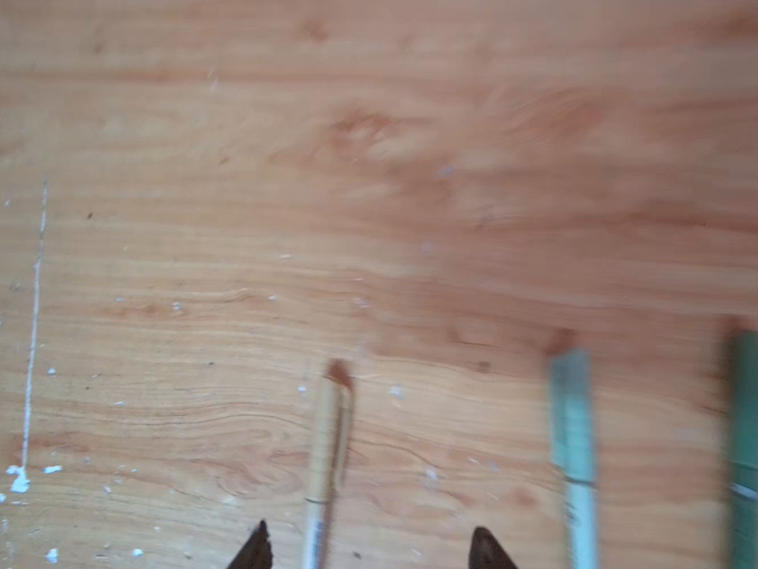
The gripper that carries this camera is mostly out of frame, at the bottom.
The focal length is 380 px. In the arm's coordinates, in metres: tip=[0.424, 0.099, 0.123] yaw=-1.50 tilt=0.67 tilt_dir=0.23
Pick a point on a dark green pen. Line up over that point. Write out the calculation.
Dark green pen: pixel (749, 354)
Spot straight below the gripper: (392, 476)
Gap right in the picture ≈ 0.170 m
Gap up in the picture ≈ 0.054 m
Picture right, in the arm's axes = (cos(yaw), sin(yaw)) = (cos(-1.50), sin(-1.50)) = (0.071, -0.997)
Picture up, in the arm's axes = (-sin(yaw), cos(yaw)) = (0.997, 0.071)
Move = gap right * picture right + gap up * picture up = 0.170 * (0.071, -0.997) + 0.054 * (0.997, 0.071) = (0.066, -0.166) m
Target = tip + move = (0.424, 0.099) + (0.066, -0.166) = (0.490, -0.067) m
Distance to move = sqrt(0.066^2 + (-0.166)^2) = 0.179 m
Lined up already (within 0.02 m)? 0.179 >= 0.02, so no
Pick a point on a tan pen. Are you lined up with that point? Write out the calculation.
Tan pen: pixel (335, 397)
Spot straight below the gripper: (392, 476)
Gap right in the picture ≈ -0.030 m
Gap up in the picture ≈ 0.038 m
Picture right, in the arm's axes = (cos(yaw), sin(yaw)) = (cos(-1.50), sin(-1.50)) = (0.071, -0.997)
Picture up, in the arm's axes = (-sin(yaw), cos(yaw)) = (0.997, 0.071)
Move = gap right * picture right + gap up * picture up = -0.030 * (0.071, -0.997) + 0.038 * (0.997, 0.071) = (0.036, 0.033) m
Target = tip + move = (0.424, 0.099) + (0.036, 0.033) = (0.460, 0.132) m
Distance to move = sqrt(0.036^2 + 0.033^2) = 0.049 m
Lined up (within 0.02 m)? 0.049 >= 0.02, so no
